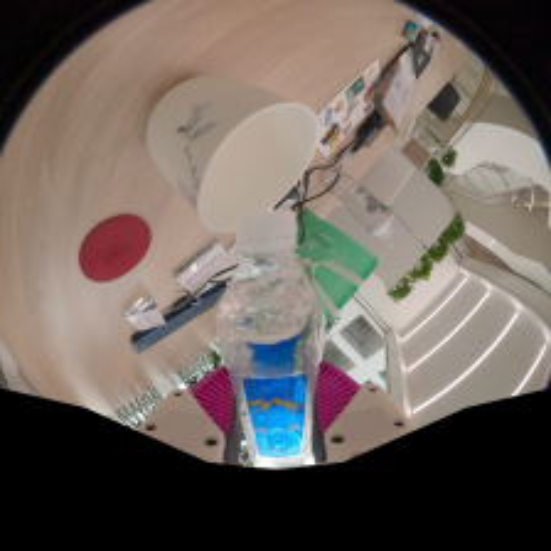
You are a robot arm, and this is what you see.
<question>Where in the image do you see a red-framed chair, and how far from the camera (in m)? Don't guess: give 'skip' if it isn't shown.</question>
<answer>skip</answer>
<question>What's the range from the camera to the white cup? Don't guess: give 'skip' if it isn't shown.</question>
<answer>~0.136 m</answer>
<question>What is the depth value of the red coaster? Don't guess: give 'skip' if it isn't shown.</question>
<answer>~0.173 m</answer>
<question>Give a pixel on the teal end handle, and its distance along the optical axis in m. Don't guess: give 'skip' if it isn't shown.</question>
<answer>skip</answer>
